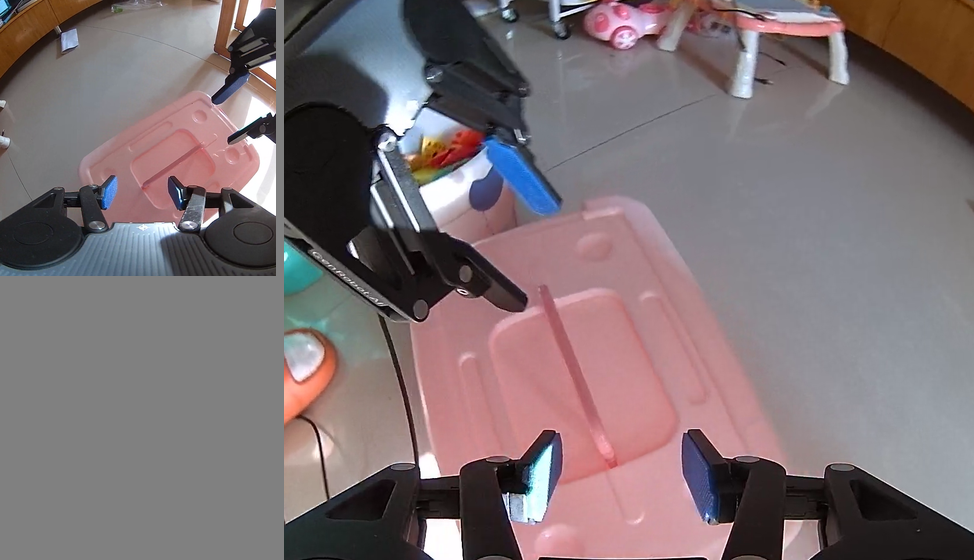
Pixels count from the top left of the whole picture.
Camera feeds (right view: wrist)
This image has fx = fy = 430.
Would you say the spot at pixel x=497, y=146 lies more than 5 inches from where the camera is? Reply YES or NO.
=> YES
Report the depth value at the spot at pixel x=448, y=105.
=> 15.7 centimetres
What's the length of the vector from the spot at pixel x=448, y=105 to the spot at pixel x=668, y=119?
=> 58.8 centimetres
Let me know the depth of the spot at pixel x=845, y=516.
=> 6.3 centimetres
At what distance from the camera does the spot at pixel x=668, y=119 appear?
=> 69.4 centimetres
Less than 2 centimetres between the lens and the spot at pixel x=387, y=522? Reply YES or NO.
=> NO
